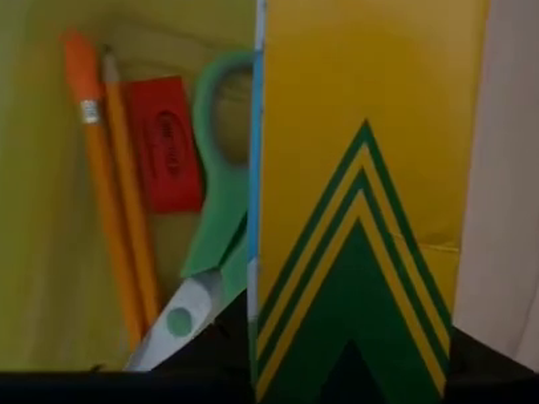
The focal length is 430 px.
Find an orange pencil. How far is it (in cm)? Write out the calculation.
Location: (80, 52)
Opposite edges: (75, 32), (132, 346)
Size in the image = √((132 − 75)² + (346 − 32)²) = 319 px
Physical size ≈ 11.7 cm
Distance from the camera = focal length × physical size ÷ size in the image = 430 × 11.7 ÷ 319 = 15.8 cm
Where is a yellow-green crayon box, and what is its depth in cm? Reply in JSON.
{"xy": [368, 39], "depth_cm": 5.1}
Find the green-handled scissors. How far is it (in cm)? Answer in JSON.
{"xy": [215, 263], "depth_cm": 16.5}
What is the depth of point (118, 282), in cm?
16.4
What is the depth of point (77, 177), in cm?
15.8
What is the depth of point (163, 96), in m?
0.156
